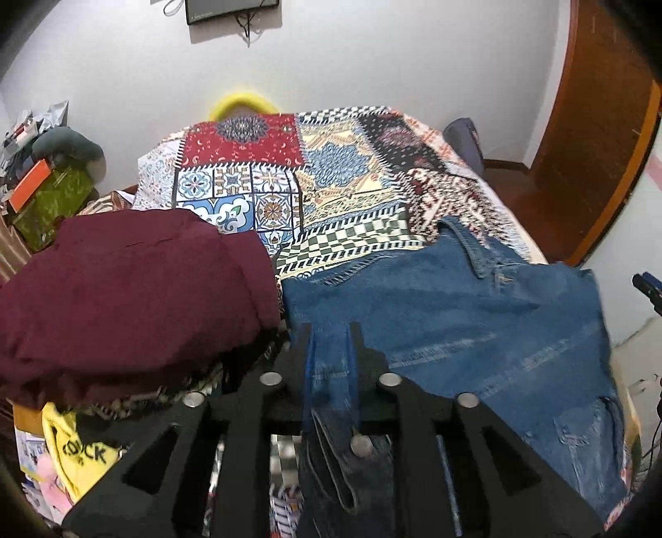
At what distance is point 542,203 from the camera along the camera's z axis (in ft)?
4.25

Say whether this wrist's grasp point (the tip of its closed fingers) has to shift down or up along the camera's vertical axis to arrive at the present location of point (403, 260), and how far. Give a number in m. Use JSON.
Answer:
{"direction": "up", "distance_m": 0.042}

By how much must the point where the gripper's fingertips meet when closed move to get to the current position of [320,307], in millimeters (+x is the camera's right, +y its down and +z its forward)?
(-9, 2, 100)

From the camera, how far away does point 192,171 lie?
34.2cm

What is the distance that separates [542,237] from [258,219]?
5.021 feet

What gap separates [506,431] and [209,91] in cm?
128.4

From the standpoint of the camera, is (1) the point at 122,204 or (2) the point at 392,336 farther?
(1) the point at 122,204

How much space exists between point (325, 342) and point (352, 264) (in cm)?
9.5

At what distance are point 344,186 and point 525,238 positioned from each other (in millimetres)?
391

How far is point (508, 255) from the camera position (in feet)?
0.94

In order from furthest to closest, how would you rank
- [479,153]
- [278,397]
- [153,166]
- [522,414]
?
[479,153]
[153,166]
[522,414]
[278,397]

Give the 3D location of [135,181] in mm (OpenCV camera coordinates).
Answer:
(-1066, -474, 1019)

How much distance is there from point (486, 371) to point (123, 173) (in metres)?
1.61

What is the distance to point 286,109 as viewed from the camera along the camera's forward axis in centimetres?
101.0

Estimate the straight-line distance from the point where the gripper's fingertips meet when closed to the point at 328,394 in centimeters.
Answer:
8.2

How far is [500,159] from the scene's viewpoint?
1.45m

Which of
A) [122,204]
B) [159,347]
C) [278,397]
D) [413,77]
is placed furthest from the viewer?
[413,77]

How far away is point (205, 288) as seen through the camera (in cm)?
14.1

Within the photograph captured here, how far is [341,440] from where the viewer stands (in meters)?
0.16

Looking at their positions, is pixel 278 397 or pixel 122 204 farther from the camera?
pixel 122 204

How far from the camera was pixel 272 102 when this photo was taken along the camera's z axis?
96.3 cm

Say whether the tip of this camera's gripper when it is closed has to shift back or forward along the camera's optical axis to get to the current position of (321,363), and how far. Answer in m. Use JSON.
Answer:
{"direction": "forward", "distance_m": 0.066}

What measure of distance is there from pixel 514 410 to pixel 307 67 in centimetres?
126.2

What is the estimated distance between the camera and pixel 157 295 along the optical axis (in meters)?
0.13

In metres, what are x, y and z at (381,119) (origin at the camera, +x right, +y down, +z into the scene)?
(0.117, -0.343, 0.505)

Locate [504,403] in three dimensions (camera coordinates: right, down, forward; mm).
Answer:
(156, 122, 164)

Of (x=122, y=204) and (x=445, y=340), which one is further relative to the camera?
(x=122, y=204)
